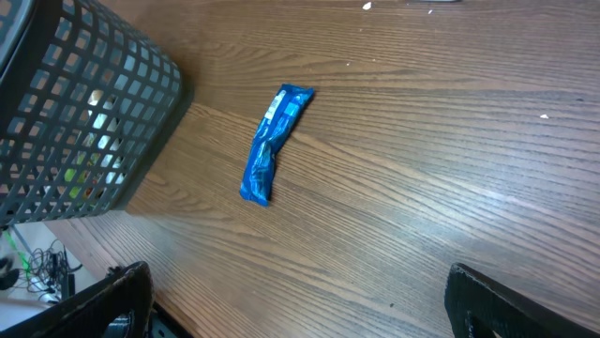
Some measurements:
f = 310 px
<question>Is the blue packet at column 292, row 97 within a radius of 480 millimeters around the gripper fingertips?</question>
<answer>yes</answer>
